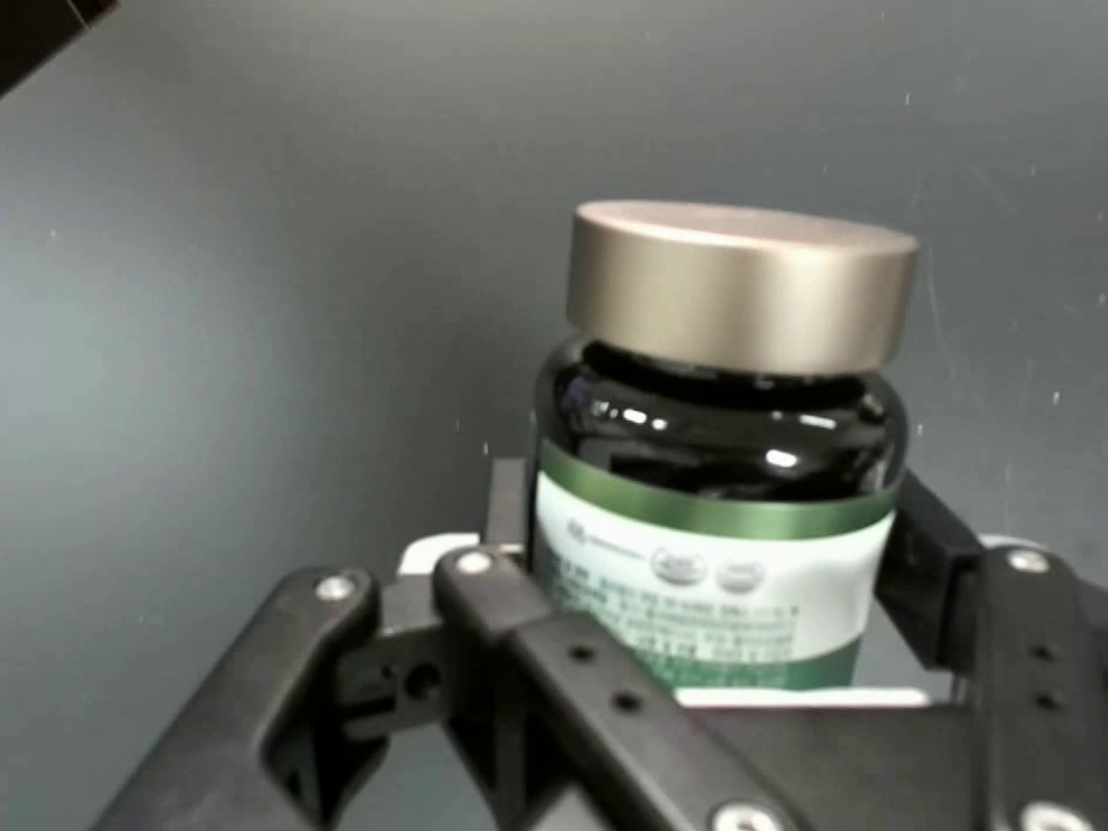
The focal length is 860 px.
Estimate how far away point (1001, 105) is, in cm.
35.3
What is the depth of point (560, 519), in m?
0.137
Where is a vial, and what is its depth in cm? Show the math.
Pixel: (721, 422)
Opposite edges: (536, 437), (904, 456)
Span in pixels = √((904 - 536)² + (456 - 437)²) = 368 px
Real span ≈ 5.7 cm
Distance = focal length × real span / span in pixels = 860 × 5.7 / 368 = 13.3 cm
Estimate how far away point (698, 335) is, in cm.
12.0
